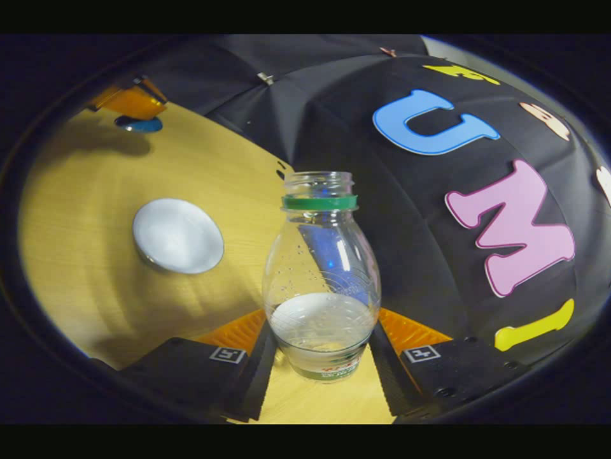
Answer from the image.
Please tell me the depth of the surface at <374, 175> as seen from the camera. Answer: 27in
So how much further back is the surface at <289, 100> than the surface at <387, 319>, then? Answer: 25in
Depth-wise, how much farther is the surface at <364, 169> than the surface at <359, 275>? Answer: 23in
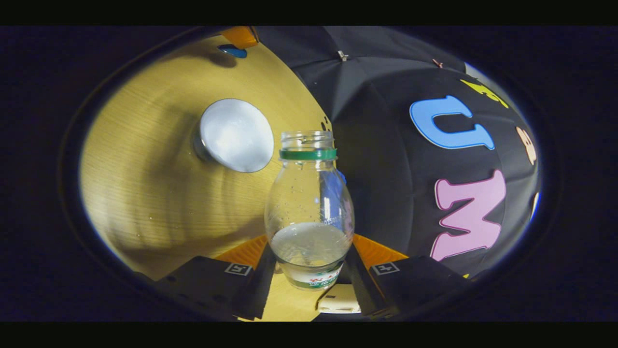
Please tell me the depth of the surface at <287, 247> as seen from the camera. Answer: 4in
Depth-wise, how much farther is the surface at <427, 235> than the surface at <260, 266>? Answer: 12in
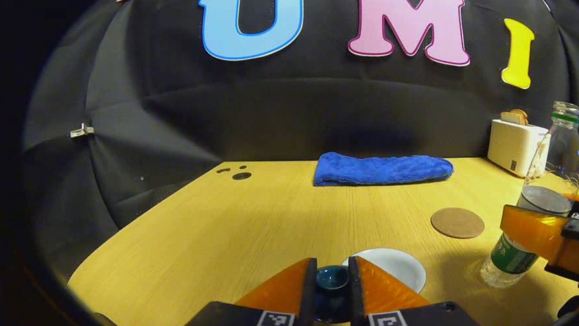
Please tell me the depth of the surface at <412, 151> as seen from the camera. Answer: 21in
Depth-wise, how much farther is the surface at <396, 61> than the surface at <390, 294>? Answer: 14in
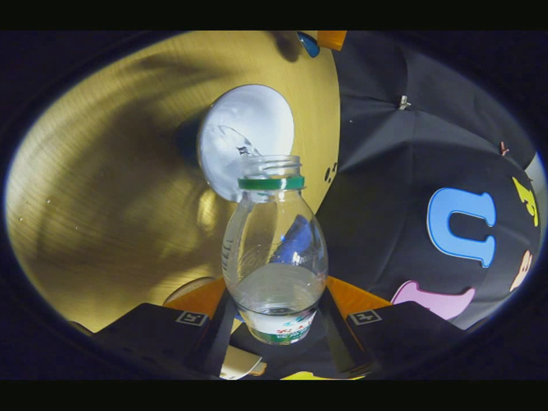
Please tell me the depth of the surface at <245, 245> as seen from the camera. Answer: 4in
